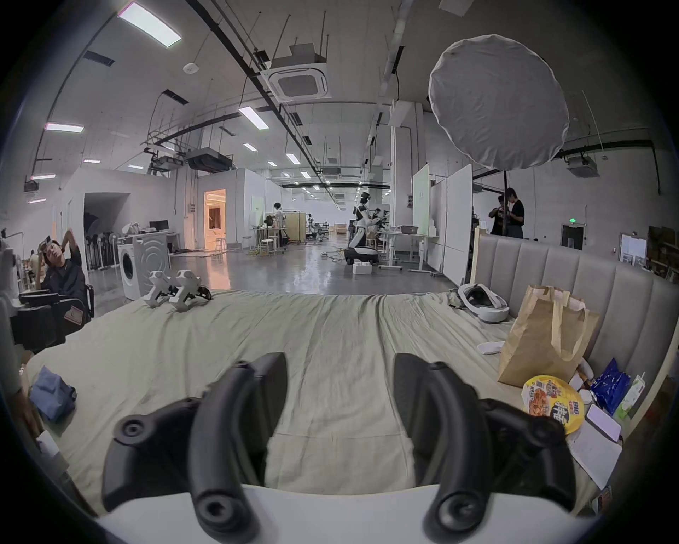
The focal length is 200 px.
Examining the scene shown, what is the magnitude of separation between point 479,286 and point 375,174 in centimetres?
705.3

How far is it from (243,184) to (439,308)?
23.962ft

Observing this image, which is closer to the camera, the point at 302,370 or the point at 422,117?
the point at 302,370

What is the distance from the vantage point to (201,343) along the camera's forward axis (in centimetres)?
52.1

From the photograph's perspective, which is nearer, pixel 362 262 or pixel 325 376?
pixel 325 376

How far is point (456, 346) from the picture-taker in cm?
54.6

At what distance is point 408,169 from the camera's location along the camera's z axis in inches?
210.25

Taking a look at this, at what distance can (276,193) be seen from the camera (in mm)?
7123

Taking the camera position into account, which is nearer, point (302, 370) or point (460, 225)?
point (302, 370)

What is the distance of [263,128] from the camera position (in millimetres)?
4040

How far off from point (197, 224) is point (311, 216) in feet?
14.442

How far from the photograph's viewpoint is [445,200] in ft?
10.391

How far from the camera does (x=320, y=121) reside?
5563 millimetres

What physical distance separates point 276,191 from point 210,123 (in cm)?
377.9

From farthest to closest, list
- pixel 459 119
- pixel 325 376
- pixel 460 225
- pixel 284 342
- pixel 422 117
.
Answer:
pixel 422 117 > pixel 460 225 > pixel 459 119 > pixel 284 342 > pixel 325 376

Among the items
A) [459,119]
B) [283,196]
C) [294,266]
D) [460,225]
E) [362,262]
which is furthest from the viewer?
[283,196]

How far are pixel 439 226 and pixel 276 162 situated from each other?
6488mm

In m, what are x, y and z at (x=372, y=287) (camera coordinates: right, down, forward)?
(0.491, 0.214, 2.933)

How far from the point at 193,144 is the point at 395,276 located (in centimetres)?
765.1

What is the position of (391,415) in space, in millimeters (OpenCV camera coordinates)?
(103, 285, 327)

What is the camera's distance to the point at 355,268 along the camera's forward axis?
3.580 meters

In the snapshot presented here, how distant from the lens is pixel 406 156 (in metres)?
5.263

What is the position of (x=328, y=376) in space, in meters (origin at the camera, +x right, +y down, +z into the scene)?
(-0.026, 0.253, 0.451)
